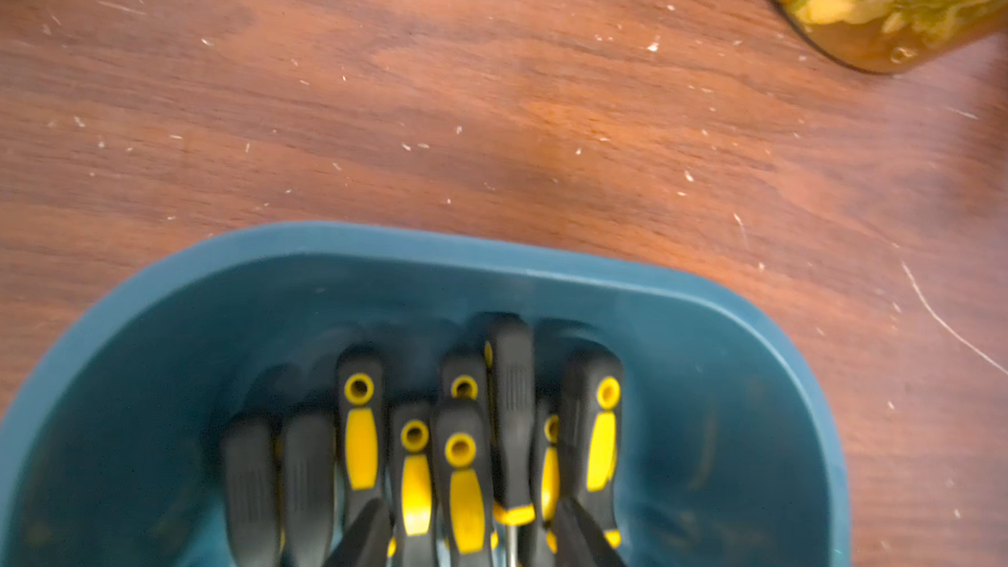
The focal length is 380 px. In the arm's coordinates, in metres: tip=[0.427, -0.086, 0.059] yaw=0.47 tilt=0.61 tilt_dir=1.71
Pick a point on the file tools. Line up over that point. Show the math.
File tools: pixel (465, 489)
Spot straight below the gripper: (455, 483)
Gap right in the image ≈ 0.002 m
Gap up in the image ≈ -0.002 m
Image right, in the arm's axes = (cos(yaw), sin(yaw)) = (cos(0.47), sin(0.47)) = (0.892, 0.453)
Image up, in the arm's axes = (-sin(yaw), cos(yaw)) = (-0.453, 0.892)
Move = gap right × image right + gap up × image up = 0.002 × (0.892, 0.453) + (-0.002) × (-0.453, 0.892) = (0.003, -0.001) m
Target = tip + move = (0.427, -0.086) + (0.003, -0.001) = (0.430, -0.087) m
Distance to move = √(0.003² + (-0.001)²) = 0.003 m
Lined up before the move (within 0.02 m)? 0.003 < 0.02, so yes
